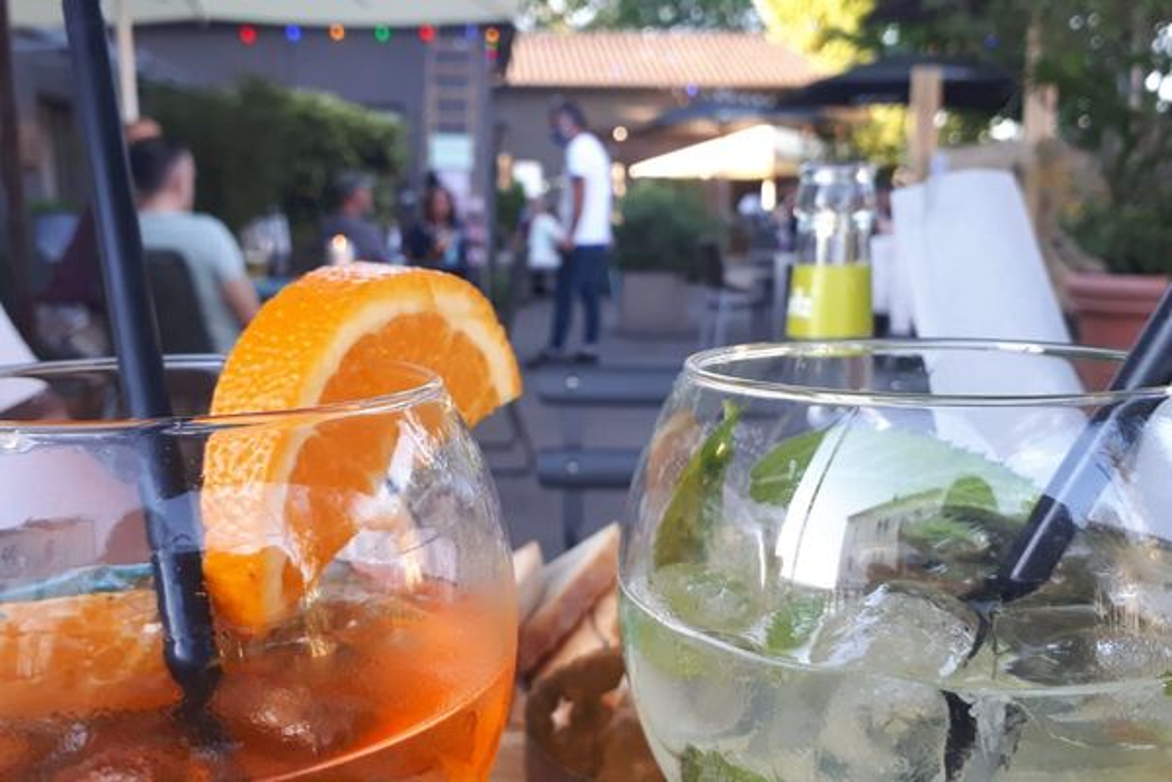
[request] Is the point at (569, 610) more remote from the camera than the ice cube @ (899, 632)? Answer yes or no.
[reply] yes
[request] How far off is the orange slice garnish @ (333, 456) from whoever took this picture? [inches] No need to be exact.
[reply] 11 inches or so.
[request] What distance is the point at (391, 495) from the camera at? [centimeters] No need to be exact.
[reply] 29 centimeters.
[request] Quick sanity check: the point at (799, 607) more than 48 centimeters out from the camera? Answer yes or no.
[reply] no
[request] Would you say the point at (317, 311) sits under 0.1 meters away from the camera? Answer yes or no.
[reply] no
